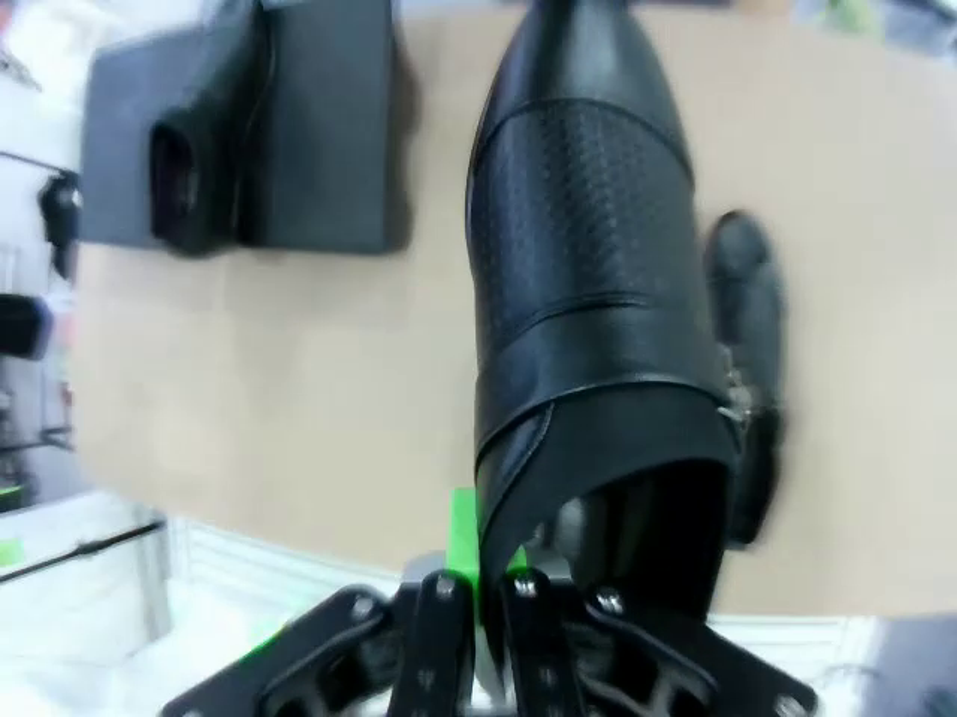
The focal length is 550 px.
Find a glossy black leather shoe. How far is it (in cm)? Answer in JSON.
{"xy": [600, 392], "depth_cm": 10.9}
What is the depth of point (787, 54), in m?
0.406
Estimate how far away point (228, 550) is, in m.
0.741
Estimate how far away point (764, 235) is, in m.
0.408
